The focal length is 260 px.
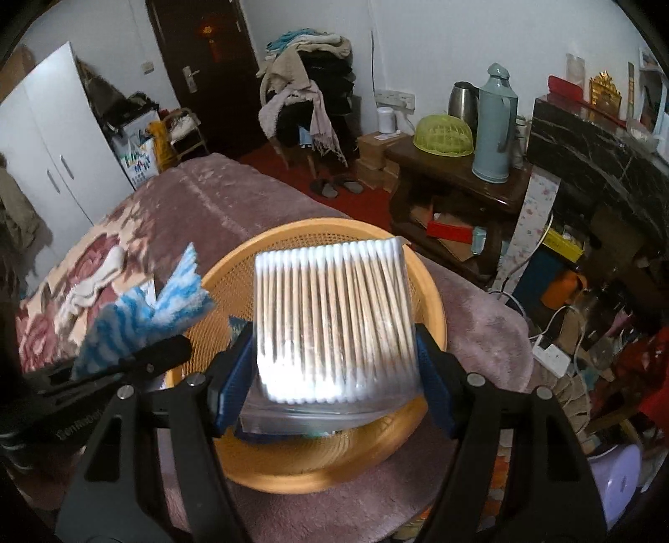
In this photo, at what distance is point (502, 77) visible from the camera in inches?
16.48

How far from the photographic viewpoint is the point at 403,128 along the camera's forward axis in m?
1.294

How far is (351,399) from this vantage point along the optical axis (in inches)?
3.33

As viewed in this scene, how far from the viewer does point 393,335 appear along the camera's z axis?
0.307ft

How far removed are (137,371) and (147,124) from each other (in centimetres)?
190.0

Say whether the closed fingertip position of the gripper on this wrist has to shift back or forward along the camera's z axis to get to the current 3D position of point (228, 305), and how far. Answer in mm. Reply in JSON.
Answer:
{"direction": "forward", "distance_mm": 172}

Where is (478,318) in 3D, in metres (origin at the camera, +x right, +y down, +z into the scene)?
(0.199, 0.069, 0.303)

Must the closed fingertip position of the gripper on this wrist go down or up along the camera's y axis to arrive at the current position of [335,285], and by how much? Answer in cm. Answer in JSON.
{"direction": "up", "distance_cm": 2.9}

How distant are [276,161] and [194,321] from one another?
2.094 m

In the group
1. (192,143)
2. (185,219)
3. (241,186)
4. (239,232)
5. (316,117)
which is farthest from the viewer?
(192,143)

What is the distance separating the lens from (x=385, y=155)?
892mm

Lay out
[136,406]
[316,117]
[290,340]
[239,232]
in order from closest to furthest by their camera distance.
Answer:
[136,406] → [290,340] → [239,232] → [316,117]

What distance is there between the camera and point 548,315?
73.5cm

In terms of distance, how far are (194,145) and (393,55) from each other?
53.95 inches

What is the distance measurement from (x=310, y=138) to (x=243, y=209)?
1028mm

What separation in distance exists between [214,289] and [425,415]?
0.280 m

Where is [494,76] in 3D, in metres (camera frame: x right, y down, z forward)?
(0.436, -0.506, 0.437)

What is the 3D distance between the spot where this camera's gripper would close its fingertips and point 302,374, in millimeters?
40

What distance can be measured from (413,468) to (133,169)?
1.929 metres

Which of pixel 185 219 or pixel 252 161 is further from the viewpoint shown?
pixel 252 161

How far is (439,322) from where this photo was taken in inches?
6.78

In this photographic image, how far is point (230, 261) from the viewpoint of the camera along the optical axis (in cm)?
30.0

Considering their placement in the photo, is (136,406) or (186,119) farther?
(186,119)

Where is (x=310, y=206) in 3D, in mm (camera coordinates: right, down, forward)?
(-44, -134, 560)

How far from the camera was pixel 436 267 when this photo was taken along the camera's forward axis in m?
0.390

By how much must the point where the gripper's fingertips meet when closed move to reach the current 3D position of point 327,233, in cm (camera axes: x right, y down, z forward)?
(-0.4, -7.4, 16.2)

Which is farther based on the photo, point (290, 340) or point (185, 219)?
point (185, 219)
